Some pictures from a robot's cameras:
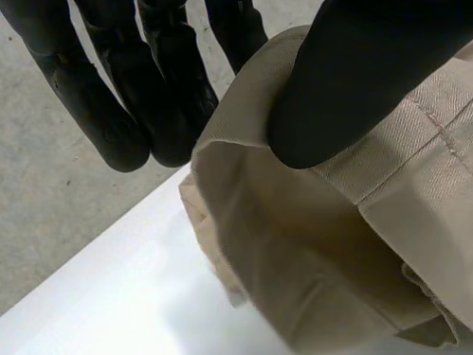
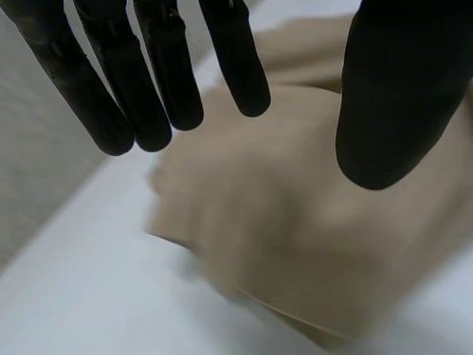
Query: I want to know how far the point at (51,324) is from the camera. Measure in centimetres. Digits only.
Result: 45.2
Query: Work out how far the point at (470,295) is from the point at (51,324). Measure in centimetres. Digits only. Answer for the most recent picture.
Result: 44.6
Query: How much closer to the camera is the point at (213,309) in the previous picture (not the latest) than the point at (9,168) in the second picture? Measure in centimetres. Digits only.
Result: 27.5
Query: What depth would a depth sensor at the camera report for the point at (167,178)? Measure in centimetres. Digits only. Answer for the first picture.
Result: 65.8
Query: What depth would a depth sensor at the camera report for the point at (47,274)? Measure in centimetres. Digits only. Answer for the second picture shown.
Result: 54.1
